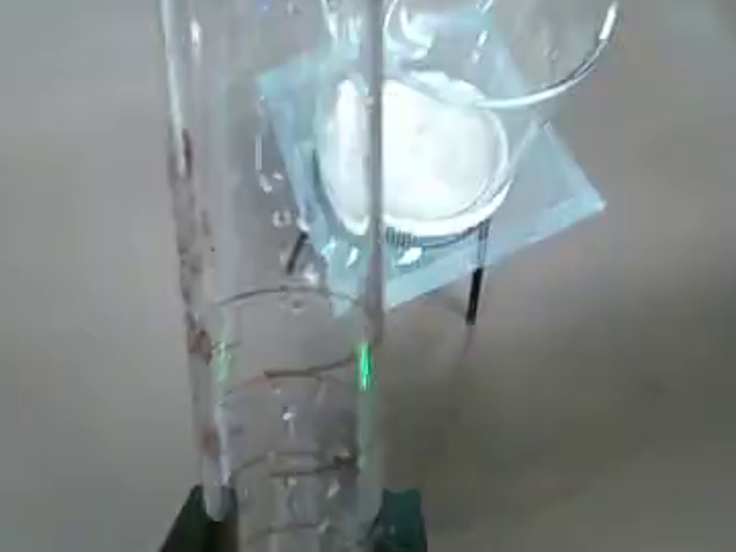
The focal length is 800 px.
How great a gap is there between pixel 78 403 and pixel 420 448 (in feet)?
0.64

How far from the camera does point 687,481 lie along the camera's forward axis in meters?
0.46

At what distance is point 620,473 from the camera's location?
0.46 m

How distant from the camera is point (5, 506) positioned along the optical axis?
419 millimetres

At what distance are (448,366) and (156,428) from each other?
0.562 feet

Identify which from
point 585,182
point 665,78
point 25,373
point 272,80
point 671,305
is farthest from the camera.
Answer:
point 665,78

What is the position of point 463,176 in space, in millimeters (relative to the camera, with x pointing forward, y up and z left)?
(364, 45, -43)

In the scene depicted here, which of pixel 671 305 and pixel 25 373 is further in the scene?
pixel 671 305

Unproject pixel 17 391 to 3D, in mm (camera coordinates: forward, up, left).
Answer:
(439, -65, 196)

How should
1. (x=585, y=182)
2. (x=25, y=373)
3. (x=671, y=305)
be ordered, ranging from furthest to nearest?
(x=671, y=305) > (x=25, y=373) > (x=585, y=182)

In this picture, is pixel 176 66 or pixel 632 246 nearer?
pixel 176 66

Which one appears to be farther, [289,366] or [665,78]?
[665,78]

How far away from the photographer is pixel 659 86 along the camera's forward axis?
550mm

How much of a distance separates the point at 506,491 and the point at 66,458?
0.804ft

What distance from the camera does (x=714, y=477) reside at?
0.47m

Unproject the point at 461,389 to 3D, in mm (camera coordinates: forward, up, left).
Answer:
(467, -66, -54)

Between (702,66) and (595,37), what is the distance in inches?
13.33

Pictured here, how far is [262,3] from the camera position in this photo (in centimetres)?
10.9

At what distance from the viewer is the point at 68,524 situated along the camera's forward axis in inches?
16.54

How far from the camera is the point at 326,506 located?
0.427 feet

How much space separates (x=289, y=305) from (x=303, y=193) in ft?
0.06

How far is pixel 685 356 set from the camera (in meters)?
0.49
